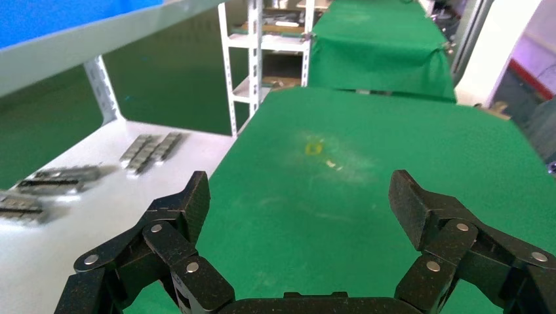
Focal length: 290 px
As seen in the photo, which lies farther from the camera: the spot at pixel (435, 63) or the spot at pixel (262, 162)?
The spot at pixel (435, 63)
what is distance between the spot at pixel (485, 192) and the spot at pixel (482, 258)
Around 19.1 inches
Which one's nearer, the spot at pixel (185, 145) or the spot at pixel (482, 258)?
The spot at pixel (482, 258)
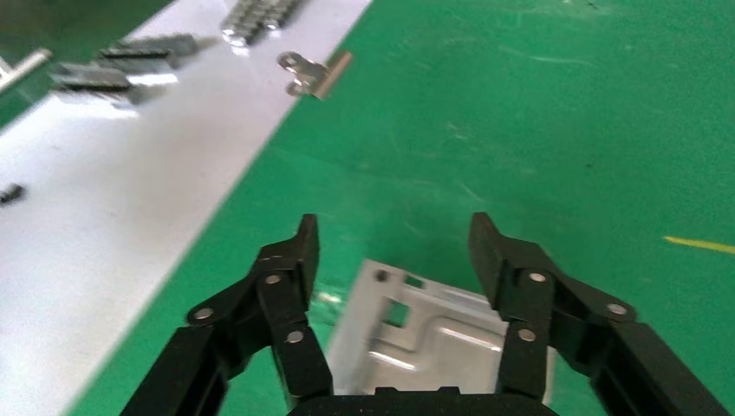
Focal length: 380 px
As seen in the photo, which lies farther from the camera: the spot at pixel (705, 130) or the spot at pixel (214, 40)?
The spot at pixel (214, 40)
what is distance between the spot at pixel (214, 40) and the spot at pixel (376, 196)
Around 19.0 inches
Which one's nearer, the spot at pixel (244, 83) or the spot at pixel (110, 245)?
The spot at pixel (110, 245)
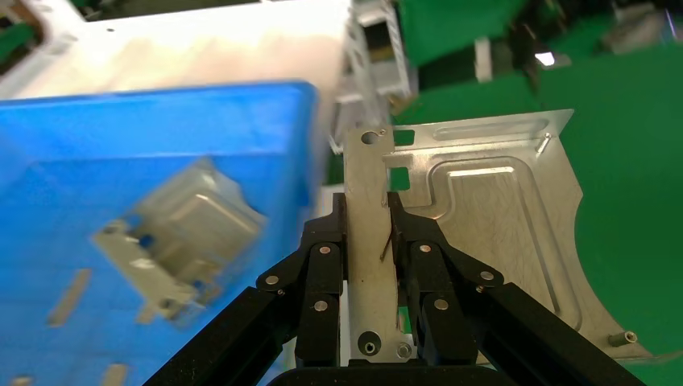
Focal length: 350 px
As seen in the photo, which lies farther from the camera: the spot at pixel (644, 198) or the spot at pixel (539, 88)?
The spot at pixel (539, 88)
what is distance between the spot at pixel (600, 75) and the spot at pixel (644, 198)
Around 10.9 inches
Which one's nearer, the spot at pixel (606, 104) or the spot at pixel (647, 160)?
The spot at pixel (647, 160)
